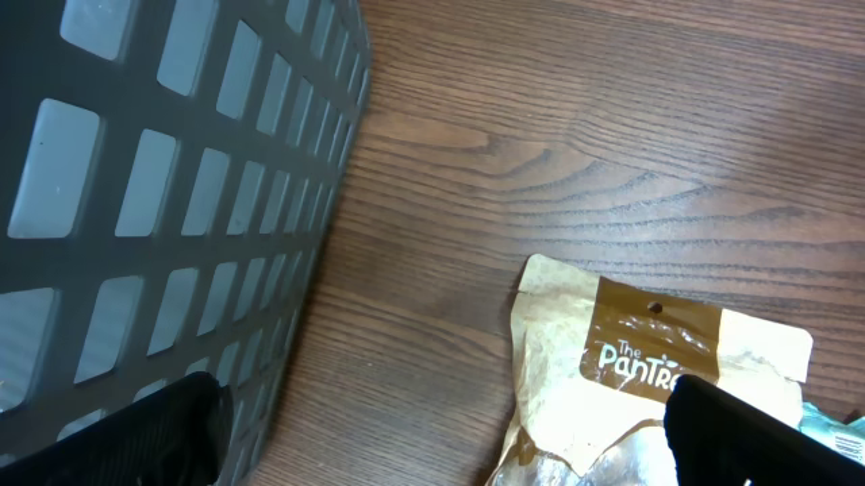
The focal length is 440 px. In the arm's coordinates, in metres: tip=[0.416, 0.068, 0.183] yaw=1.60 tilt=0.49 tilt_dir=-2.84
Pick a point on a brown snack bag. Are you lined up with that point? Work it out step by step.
Brown snack bag: pixel (611, 338)
Going straight down, the gripper lands at: (473, 302)
Gap right in the image ≈ 0.078 m
Gap up in the image ≈ -0.014 m
Image right, in the arm's axes = (cos(yaw), sin(yaw)) = (cos(1.60), sin(1.60)) = (-0.029, 1.000)
Image up, in the arm's axes = (-sin(yaw), cos(yaw)) = (-1.000, -0.029)
Move = gap right × image right + gap up × image up = 0.078 × (-0.029, 1.000) + (-0.014) × (-1.000, -0.029) = (0.012, 0.078) m
Target = tip + move = (0.416, 0.068) + (0.012, 0.078) = (0.428, 0.146) m
Length of the move = √(0.012² + 0.078²) = 0.079 m
Lined up (within 0.02 m)? 0.079 ≥ 0.02, so no
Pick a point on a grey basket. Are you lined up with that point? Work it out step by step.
Grey basket: pixel (184, 101)
Going straight down, the gripper lands at: (473, 302)
Gap right in the image ≈ -0.066 m
Gap up in the image ≈ 0.070 m
Image right, in the arm's axes = (cos(yaw), sin(yaw)) = (cos(1.60), sin(1.60)) = (-0.029, 1.000)
Image up, in the arm's axes = (-sin(yaw), cos(yaw)) = (-1.000, -0.029)
Move = gap right × image right + gap up × image up = -0.066 × (-0.029, 1.000) + 0.070 × (-1.000, -0.029) = (-0.068, -0.068) m
Target = tip + move = (0.416, 0.068) + (-0.068, -0.068) = (0.348, 0.000) m
Length of the move = √((-0.068)² + (-0.068)²) = 0.096 m
Lined up (within 0.02 m)? 0.096 ≥ 0.02, so no
